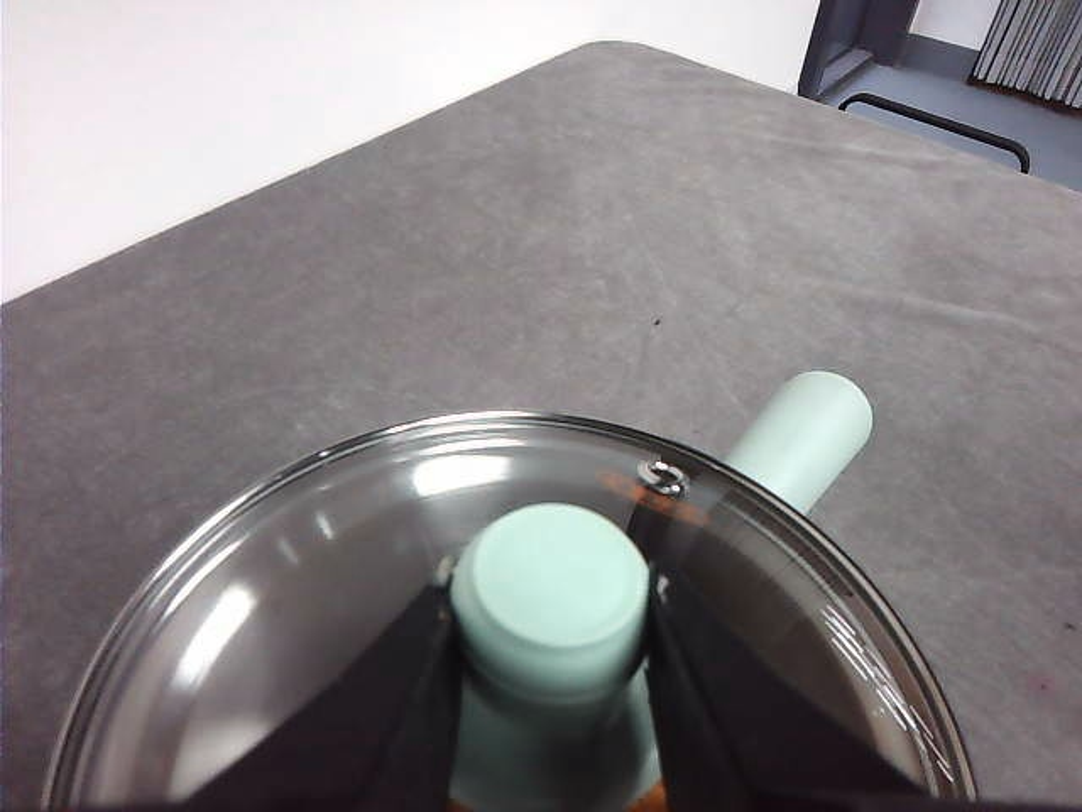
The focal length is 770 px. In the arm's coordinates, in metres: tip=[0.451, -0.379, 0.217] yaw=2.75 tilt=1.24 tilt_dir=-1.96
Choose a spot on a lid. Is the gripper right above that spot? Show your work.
Lid: pixel (295, 576)
Spot straight below the gripper: (560, 591)
Offset right in the image ≈ -0.059 m
Offset up in the image ≈ 0.034 m
Image right, in the arm's axes = (cos(yaw), sin(yaw)) = (cos(2.75), sin(2.75)) = (-0.924, 0.382)
Image up, in the arm's axes = (-sin(yaw), cos(yaw)) = (-0.382, -0.924)
Move = offset right × image right + offset up × image up = -0.059 × (-0.924, 0.382) + 0.034 × (-0.382, -0.924) = (0.042, -0.054) m
New position = tip + move = (0.451, -0.379) + (0.042, -0.054) = (0.493, -0.433) m
Length of the move = √(0.042² + (-0.054)²) = 0.068 m
Lined up (within 0.02 m)? 0.068 ≥ 0.02, so no
